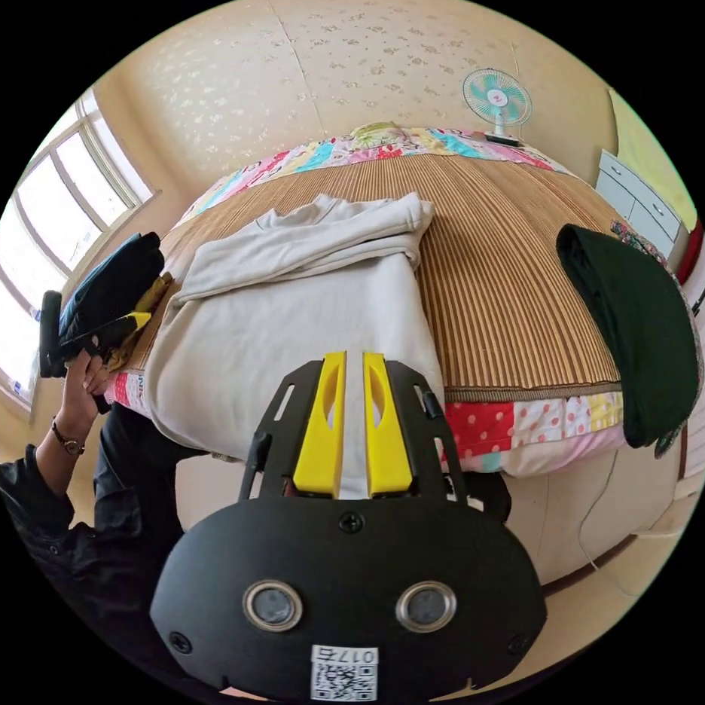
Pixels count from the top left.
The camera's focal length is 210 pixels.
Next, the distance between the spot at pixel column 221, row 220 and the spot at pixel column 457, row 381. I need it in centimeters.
90.5

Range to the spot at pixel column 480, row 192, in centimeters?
38.8

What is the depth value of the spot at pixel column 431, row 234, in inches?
12.6

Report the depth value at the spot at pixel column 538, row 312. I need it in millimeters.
215

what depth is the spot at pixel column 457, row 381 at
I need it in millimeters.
199

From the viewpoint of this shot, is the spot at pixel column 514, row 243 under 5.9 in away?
No

